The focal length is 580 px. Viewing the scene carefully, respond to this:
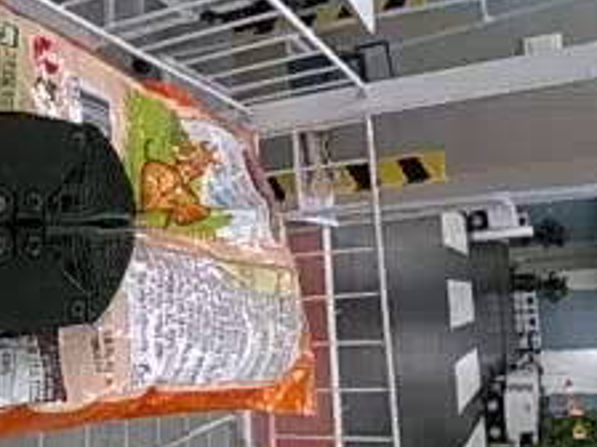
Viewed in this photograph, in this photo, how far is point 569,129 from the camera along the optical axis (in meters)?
1.83

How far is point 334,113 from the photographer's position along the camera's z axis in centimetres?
34.6

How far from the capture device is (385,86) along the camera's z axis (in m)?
0.33

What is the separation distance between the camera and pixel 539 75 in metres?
0.30

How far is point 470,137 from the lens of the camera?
6.420 feet

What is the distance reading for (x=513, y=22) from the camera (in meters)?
1.93

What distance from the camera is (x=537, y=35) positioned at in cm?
188.8

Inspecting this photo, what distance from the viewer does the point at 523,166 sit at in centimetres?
188.6
